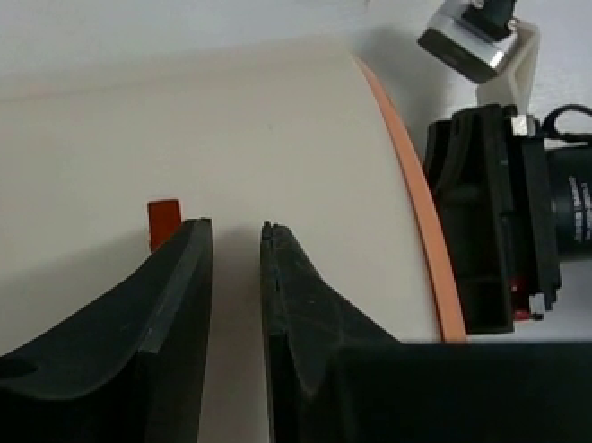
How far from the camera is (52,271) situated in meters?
0.149

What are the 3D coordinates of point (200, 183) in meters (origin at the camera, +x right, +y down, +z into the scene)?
(-0.021, -0.008, 0.153)

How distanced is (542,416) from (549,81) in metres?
0.421

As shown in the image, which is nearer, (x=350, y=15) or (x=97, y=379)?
(x=97, y=379)

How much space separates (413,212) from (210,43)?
0.257 metres

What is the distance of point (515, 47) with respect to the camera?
32.3 centimetres

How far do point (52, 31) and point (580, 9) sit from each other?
30.9 cm

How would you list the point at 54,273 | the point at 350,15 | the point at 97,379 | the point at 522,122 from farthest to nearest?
the point at 350,15 → the point at 522,122 → the point at 54,273 → the point at 97,379

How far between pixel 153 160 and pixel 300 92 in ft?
0.120

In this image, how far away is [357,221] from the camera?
0.155 m

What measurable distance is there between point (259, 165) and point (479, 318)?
0.197 meters

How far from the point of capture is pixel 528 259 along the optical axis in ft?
1.026

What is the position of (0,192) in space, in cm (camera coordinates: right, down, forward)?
(-6.4, -0.6, 15.0)

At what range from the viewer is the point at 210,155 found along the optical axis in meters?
0.154

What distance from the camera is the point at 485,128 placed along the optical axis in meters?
0.311

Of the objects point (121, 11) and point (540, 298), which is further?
point (121, 11)

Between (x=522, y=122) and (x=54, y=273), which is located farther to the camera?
(x=522, y=122)

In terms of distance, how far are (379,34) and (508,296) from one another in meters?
0.170

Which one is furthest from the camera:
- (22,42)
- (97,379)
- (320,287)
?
(22,42)

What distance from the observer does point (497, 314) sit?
31.7cm

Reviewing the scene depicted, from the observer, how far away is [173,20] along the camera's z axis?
379mm

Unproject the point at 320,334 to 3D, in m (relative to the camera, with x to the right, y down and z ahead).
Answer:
(0.003, 0.014, 0.089)

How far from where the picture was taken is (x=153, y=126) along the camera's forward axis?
0.506 feet
